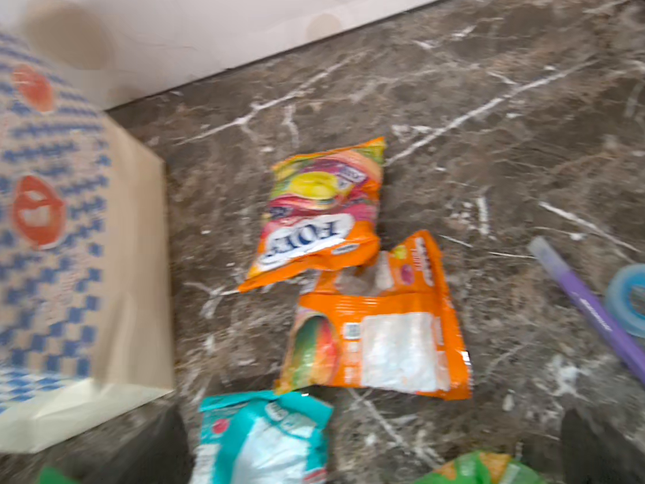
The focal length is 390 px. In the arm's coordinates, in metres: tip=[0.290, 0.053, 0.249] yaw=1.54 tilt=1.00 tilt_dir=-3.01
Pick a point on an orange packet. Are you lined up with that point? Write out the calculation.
Orange packet: pixel (321, 211)
Going straight down, the gripper lands at: (455, 441)
Offset right in the picture ≈ -0.110 m
Offset up in the picture ≈ 0.184 m
Picture right, in the arm's axes = (cos(yaw), sin(yaw)) = (cos(1.54), sin(1.54)) = (0.031, 1.000)
Picture up, in the arm's axes = (-sin(yaw), cos(yaw)) = (-1.000, 0.031)
Move = offset right × picture right + offset up × picture up = -0.110 × (0.031, 1.000) + 0.184 × (-1.000, 0.031) = (-0.187, -0.104) m
New position = tip + move = (0.290, 0.053) + (-0.187, -0.104) = (0.103, -0.051) m
Length of the move = √((-0.187)² + (-0.104)²) = 0.214 m
Lined up (within 0.02 m)? 0.214 ≥ 0.02, so no
